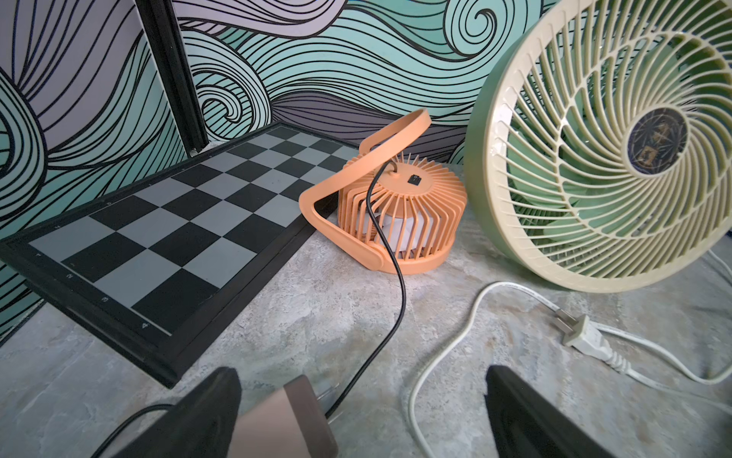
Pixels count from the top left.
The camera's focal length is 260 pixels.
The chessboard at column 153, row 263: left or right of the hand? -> left
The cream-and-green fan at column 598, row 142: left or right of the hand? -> right
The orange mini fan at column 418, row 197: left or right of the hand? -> right
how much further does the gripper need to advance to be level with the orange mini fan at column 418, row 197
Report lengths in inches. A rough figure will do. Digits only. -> 6
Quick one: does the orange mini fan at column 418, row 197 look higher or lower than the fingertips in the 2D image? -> Higher.
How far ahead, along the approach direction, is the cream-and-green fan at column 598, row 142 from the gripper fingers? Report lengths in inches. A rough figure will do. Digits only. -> 5
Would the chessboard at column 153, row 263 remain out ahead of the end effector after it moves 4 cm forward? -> Yes.
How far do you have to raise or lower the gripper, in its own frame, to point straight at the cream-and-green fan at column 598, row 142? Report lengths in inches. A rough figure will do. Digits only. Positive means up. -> 2
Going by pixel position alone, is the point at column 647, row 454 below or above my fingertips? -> Below.
